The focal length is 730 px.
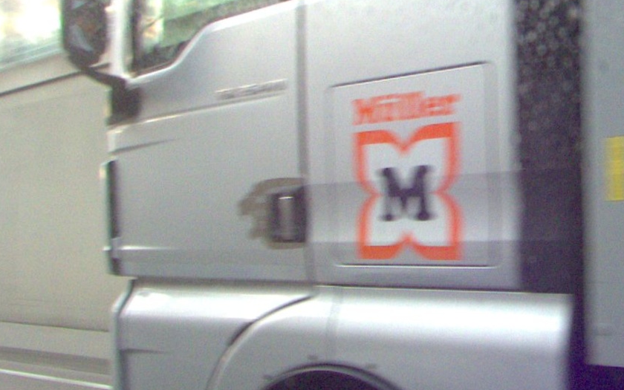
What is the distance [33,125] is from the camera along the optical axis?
12654 mm

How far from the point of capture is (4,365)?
9115 millimetres

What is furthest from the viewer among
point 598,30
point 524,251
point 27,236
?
point 27,236

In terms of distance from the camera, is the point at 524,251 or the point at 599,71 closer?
the point at 599,71

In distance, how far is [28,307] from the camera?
1232cm

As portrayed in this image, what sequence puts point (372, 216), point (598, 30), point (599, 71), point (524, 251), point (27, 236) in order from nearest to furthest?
point (599, 71) < point (598, 30) < point (524, 251) < point (372, 216) < point (27, 236)

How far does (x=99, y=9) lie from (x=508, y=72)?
1689 mm

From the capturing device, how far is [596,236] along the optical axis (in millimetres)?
1756

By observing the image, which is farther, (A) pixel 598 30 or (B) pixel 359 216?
(B) pixel 359 216

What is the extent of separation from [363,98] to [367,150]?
0.49 ft

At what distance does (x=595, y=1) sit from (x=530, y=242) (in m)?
0.67

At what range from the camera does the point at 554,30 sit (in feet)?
6.34

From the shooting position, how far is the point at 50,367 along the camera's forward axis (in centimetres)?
880

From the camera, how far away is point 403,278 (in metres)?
2.12

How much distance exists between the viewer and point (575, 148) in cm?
185

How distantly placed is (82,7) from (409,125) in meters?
1.40

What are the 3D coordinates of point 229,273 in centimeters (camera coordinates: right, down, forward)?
(-27, 27, 266)

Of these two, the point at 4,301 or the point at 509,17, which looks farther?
the point at 4,301

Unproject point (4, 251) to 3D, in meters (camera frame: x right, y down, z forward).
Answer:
(-4.81, 0.90, 12.94)

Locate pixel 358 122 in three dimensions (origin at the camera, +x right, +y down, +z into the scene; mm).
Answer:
(143, -204, 2170)

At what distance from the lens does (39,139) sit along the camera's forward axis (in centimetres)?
1250

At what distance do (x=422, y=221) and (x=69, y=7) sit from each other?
5.05 ft

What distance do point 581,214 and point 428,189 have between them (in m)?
0.43
